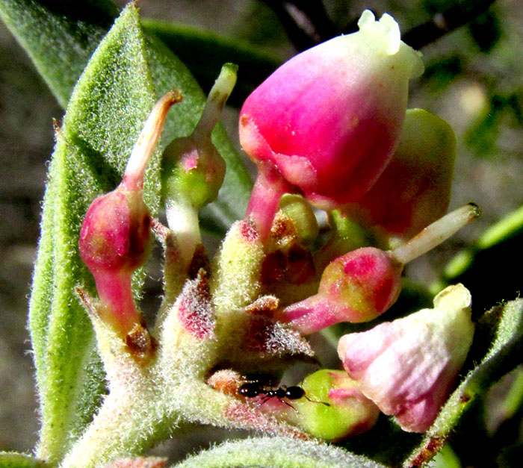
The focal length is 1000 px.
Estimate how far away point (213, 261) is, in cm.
3.8
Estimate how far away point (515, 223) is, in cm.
4.2
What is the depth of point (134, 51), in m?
0.039
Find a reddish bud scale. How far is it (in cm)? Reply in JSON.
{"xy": [197, 308], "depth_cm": 3.6}
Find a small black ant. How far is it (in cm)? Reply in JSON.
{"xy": [274, 392], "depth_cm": 3.6}
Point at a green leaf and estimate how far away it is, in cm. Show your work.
Position in the image: (63, 213)
Edge pixels: (41, 455), (131, 7)
Size in pixels = √((131 - 41)² + (455 - 7)²) = 457 px
Physical size ≈ 1.8 cm
Depth = focal length · physical size / size in pixels = 1000 · 1.8 / 457 = 3.9 cm
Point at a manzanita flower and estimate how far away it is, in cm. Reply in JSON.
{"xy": [123, 232], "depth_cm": 3.4}
